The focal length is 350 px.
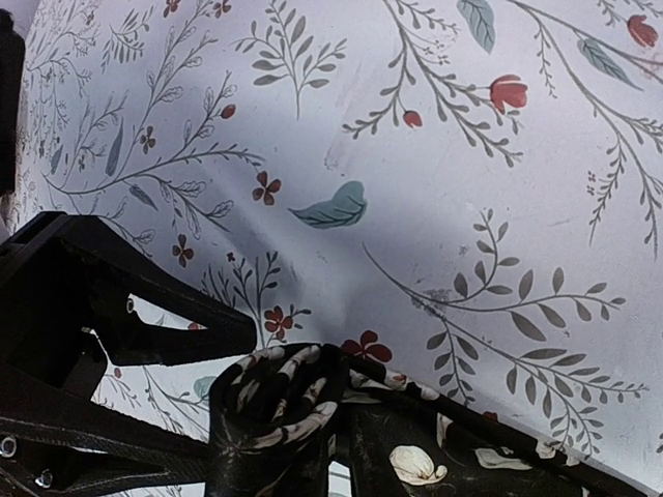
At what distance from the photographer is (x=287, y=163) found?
12.2 centimetres

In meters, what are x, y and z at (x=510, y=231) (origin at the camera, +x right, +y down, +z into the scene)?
(0.050, -0.004, 0.092)

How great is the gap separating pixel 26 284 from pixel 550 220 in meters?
0.161

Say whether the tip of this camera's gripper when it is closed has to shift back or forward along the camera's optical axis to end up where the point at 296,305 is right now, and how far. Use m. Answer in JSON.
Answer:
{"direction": "forward", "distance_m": 0.032}

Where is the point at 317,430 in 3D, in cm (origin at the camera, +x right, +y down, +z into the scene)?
(-0.4, 4.5, 7.8)

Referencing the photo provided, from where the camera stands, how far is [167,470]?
7.2 cm

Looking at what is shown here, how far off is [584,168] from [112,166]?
0.731 ft

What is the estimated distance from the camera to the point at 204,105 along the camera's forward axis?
139 millimetres

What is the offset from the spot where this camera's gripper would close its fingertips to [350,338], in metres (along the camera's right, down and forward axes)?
(0.005, -0.021, 0.023)

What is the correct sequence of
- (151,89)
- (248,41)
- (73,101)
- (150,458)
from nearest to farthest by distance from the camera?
1. (150,458)
2. (248,41)
3. (151,89)
4. (73,101)

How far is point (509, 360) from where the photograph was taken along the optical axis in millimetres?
94

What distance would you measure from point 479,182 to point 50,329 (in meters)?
0.152

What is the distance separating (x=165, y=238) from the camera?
0.511 ft

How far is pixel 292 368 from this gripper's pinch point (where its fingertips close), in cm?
2.2

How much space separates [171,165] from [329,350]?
11.0 cm

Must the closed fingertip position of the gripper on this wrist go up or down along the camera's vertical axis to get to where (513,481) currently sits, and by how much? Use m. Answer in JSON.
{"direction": "down", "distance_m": 0.024}

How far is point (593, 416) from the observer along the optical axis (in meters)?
0.081

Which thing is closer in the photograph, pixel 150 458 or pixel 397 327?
pixel 150 458

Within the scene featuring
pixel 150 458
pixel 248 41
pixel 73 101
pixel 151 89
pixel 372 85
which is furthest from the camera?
pixel 73 101

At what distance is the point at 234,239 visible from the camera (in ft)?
0.445

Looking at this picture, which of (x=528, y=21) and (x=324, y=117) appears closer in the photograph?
(x=528, y=21)

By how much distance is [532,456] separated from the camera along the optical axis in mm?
86

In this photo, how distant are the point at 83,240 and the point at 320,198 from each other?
0.085 m

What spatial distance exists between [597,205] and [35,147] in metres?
0.410

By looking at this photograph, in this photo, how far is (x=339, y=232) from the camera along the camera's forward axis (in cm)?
11.5

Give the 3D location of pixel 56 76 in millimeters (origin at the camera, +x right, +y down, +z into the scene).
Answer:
(-250, -154, 226)

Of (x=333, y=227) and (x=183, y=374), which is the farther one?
(x=183, y=374)
